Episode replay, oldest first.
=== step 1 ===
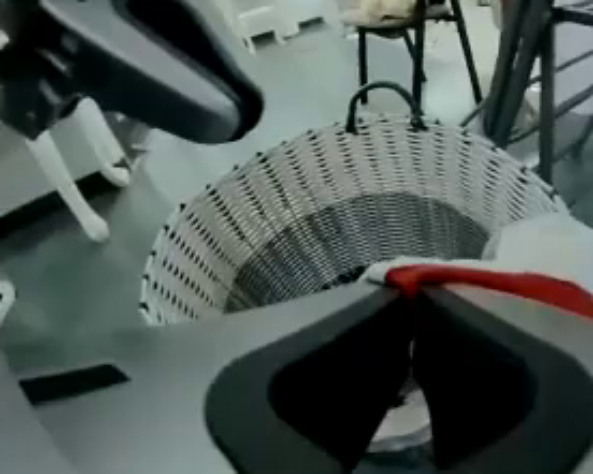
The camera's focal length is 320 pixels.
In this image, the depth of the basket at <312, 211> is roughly 562mm.
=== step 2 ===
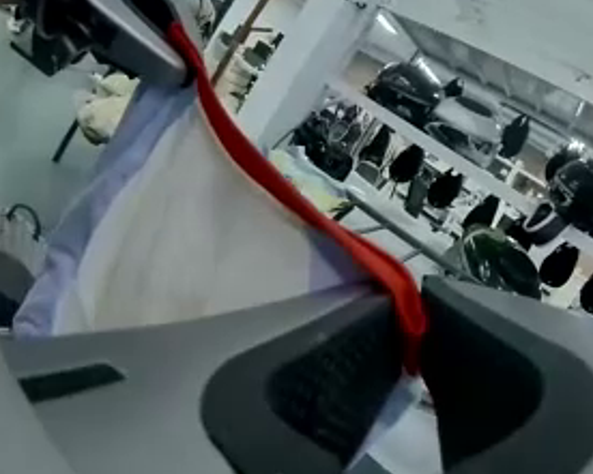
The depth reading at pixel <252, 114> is 1479mm.
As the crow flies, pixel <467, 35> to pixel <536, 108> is 671mm.
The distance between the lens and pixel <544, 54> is 2277mm.
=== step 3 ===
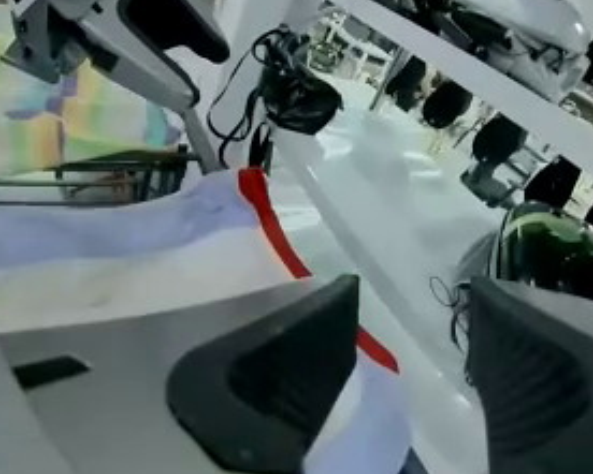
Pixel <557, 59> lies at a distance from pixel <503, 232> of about 392mm.
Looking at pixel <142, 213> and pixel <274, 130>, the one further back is pixel <274, 130>.
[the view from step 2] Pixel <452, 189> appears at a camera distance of 1567mm.
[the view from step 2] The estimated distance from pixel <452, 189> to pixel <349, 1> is 1084mm.
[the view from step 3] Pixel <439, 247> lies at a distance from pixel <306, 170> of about 390mm.
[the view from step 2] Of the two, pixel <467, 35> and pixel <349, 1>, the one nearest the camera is pixel <467, 35>.
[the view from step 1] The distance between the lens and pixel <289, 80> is 2097mm.
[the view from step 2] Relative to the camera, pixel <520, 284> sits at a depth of 955mm.
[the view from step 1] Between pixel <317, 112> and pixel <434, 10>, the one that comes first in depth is pixel <434, 10>.
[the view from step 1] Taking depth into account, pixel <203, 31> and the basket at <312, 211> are 425mm apart.
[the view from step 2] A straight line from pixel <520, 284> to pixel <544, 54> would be 2940mm long.
